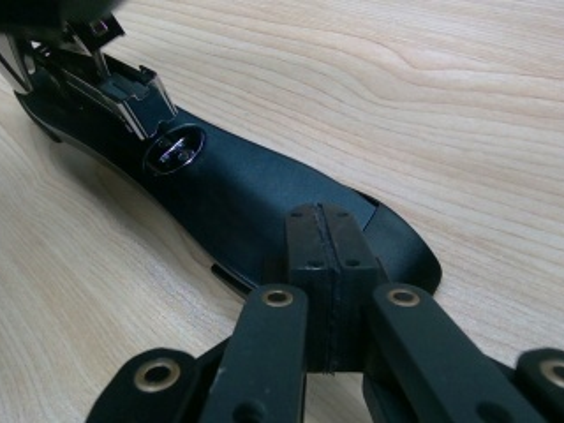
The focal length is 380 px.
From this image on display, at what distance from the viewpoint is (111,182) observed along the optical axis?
0.176 metres

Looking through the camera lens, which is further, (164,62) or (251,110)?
(164,62)

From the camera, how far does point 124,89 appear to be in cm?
13.6

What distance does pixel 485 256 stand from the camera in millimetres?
119

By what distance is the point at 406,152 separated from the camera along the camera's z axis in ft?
0.491

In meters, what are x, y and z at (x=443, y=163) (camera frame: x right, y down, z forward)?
(0.060, -0.018, 0.143)

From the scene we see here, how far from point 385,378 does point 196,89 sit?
0.180 m

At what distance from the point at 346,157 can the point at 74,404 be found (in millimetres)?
128

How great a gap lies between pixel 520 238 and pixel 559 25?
0.119m

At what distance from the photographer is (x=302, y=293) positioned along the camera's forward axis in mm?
63

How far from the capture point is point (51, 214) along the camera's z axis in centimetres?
17.2

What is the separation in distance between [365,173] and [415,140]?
0.99 inches

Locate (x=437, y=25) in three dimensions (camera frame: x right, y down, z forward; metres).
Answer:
(0.079, -0.094, 0.192)

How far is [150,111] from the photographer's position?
0.455ft

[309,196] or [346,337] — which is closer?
[346,337]

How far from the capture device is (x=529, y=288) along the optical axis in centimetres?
11.1

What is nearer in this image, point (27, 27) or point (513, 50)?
point (27, 27)
